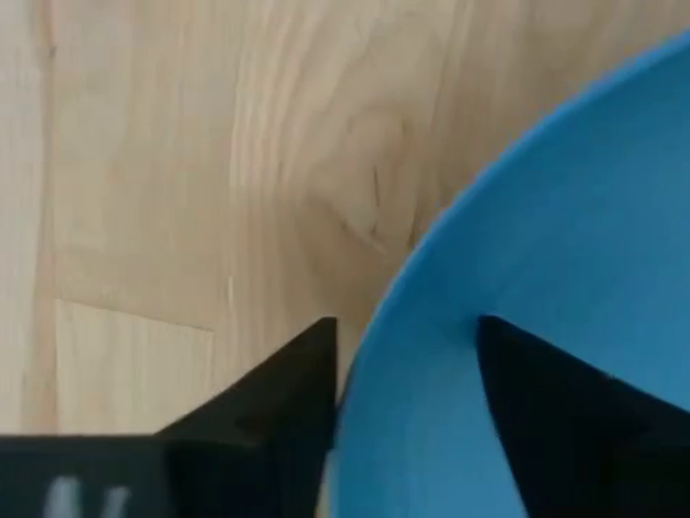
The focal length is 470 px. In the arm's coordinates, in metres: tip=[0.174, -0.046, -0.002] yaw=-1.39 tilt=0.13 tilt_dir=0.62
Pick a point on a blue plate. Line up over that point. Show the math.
Blue plate: pixel (628, 238)
Spot straight below the gripper: (406, 345)
Error right in the image ≈ 0.048 m
Error up in the image ≈ 0.027 m
Image right, in the arm's axes = (cos(yaw), sin(yaw)) = (cos(-1.39), sin(-1.39)) = (0.180, -0.984)
Image up, in the arm's axes = (-sin(yaw), cos(yaw)) = (0.984, 0.180)
Move = error right × image right + error up × image up = 0.048 × (0.180, -0.984) + 0.027 × (0.984, 0.180) = (0.035, -0.042) m
Target = tip + move = (0.174, -0.046) + (0.035, -0.042) = (0.209, -0.088) m
Length of the move = √(0.035² + (-0.042)²) = 0.055 m
Lined up to begin with (within 0.02 m)? 0.055 ≥ 0.02, so no
